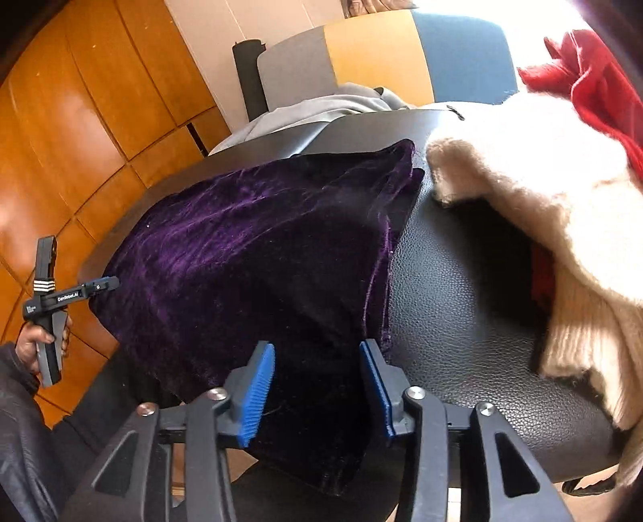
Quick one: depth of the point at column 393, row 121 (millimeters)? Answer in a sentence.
The depth is 368 millimeters.
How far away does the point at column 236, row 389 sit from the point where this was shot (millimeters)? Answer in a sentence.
It's roughly 80 millimeters from the lens.
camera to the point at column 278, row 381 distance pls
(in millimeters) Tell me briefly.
Somewhere near 134 millimeters.
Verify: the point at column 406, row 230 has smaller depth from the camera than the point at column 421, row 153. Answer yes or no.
Yes.
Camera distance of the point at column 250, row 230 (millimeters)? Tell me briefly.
197 millimeters, roughly.
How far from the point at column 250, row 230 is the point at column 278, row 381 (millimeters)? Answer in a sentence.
They're about 122 millimeters apart.
